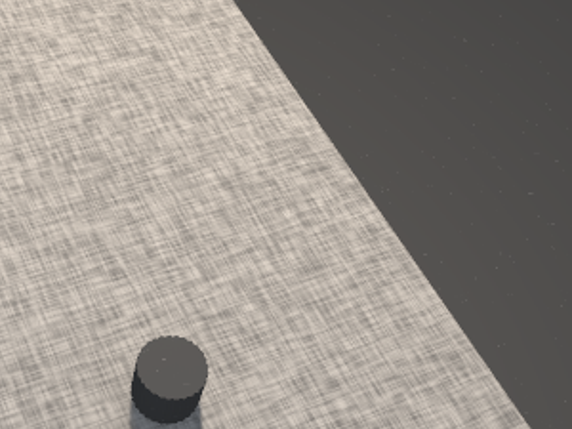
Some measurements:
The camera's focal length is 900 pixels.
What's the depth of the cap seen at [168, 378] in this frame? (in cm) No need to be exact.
Depth: 36 centimeters.
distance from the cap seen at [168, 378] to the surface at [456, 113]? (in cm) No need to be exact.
I'd say 160 centimeters.
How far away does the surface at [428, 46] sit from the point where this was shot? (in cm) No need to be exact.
Approximately 200 centimeters.
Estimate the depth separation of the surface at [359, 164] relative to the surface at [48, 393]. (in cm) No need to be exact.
Around 137 centimeters deeper.
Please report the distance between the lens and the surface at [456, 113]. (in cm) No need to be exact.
189 centimeters or so.
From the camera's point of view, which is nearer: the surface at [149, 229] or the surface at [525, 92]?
The surface at [149, 229], I think.
